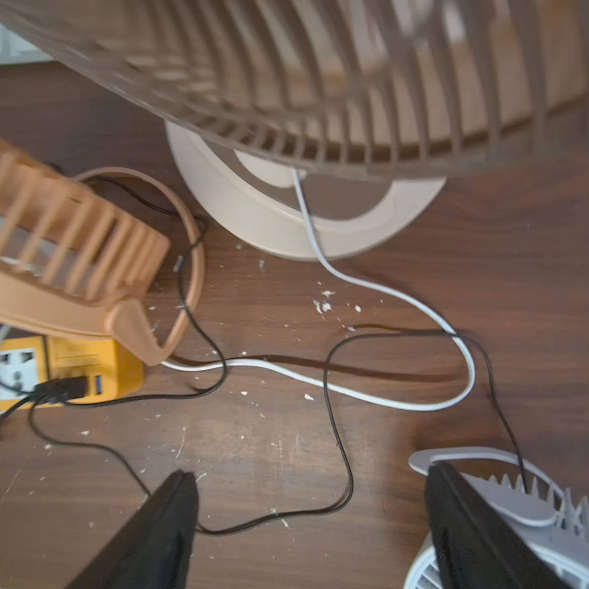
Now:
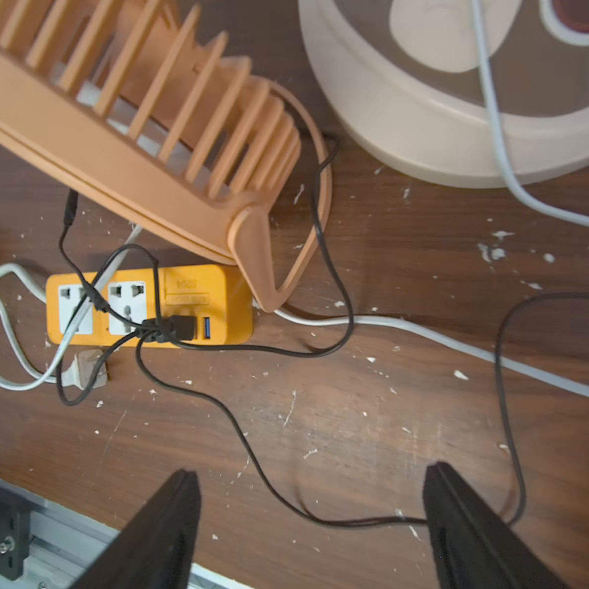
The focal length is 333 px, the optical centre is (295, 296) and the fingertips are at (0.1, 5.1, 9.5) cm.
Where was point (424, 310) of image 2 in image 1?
[280, 351]
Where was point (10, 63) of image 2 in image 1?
out of view
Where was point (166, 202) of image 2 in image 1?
[48, 310]
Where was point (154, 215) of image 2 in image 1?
[40, 323]
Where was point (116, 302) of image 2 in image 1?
[4, 370]
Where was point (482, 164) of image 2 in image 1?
[305, 248]
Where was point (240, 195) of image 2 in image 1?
[114, 293]
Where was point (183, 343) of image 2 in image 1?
[75, 402]
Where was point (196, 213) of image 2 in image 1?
[75, 313]
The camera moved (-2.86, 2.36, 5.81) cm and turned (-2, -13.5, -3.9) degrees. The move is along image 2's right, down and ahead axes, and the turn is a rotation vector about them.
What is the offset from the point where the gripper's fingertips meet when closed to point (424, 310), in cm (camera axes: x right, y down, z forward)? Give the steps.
Match in image 1: (280, 351)
Lens distortion: small
Without the rotation = (280, 351) rotated by (2, 13.5, 3.9) degrees = (356, 341)
Shift in x = 356 - 424 = -68 px
Pixels from centre = 356 - 295 = 61 px
Depth = (focal length · move right - pixels from centre · move ahead) / shift = (333 · (-2.86) - 61 · 5.81) / (-68) = (-952.38 - 354.41) / (-68) = -1306.79 / (-68) = 19.2 cm
Right of the camera = (x - centre x) · depth / focal length = (424 - 295) · 19.2 / 333 = 7.4 cm
Down from the camera = (y - centre y) · depth / focal length = (310 - 296) · 19.2 / 333 = 0.8 cm
Offset = (right, down, depth) - fingertips = (7.4, 0.8, 19.2) - (0.1, 5.1, 9.5) = (7.3, -4.3, 9.7) cm
Would the fingertips close on that exact spot? no
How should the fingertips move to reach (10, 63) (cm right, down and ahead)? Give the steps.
Match in image 1: out of view, so can't triangulate
Depth ≈ 9.1 cm
Right of the camera ≈ -7.9 cm
Down from the camera ≈ -6.0 cm
Offset = (right, down, depth) - fingertips = (-7.9, -6.0, 9.1) - (0.1, 5.1, 9.5) = (-8.0, -11.1, -0.4) cm
Would the fingertips close on that exact spot? no
